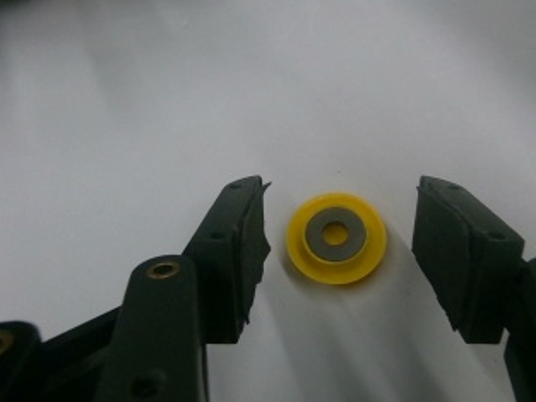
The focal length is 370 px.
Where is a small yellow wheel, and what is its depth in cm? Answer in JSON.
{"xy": [334, 233], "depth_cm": 11.5}
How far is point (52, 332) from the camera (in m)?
0.109
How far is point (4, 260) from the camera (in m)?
0.122
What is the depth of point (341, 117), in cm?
14.3
